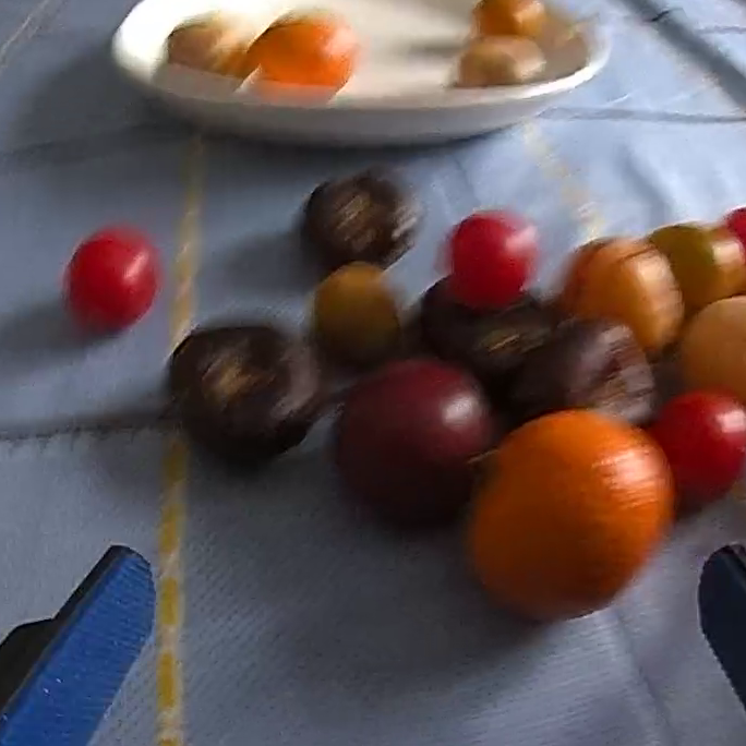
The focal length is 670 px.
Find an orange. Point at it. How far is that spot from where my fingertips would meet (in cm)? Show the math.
Where the fingertips would meet: pixel (425, 544), depth ≈ 13.1 cm
Orange: pixel (567, 509), depth ≈ 12.7 cm
Ahead = object depth - fingertip depth = 12.7 - 13.1 = -0.4 cm
Right of the fingertips ≈ 2.8 cm
Down from the fingertips ≈ -0.7 cm
Total distance = sqrt(ahead^2 + right^2 + down^2) = sqrt((-0.4)^2 + 2.8^2 + (-0.7)^2) = 2.9 cm
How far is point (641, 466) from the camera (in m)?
0.133
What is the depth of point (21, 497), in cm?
15.9
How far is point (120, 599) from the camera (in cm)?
9.8
